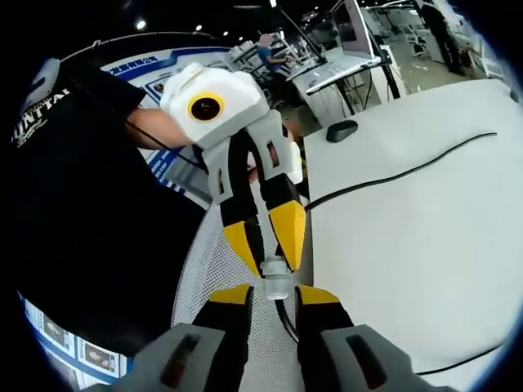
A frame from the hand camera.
- the gland_width: 20 millimetres
